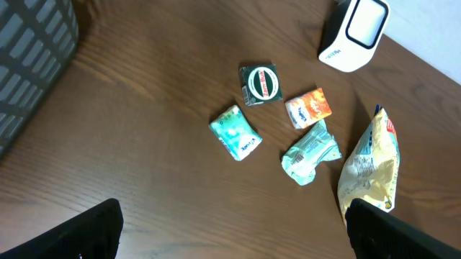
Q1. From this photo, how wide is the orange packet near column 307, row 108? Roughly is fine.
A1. 52 mm

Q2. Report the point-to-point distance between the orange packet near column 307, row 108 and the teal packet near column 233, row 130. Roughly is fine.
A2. 150 mm

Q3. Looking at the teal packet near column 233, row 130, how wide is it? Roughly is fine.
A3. 50 mm

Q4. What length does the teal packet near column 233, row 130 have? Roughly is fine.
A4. 75 mm

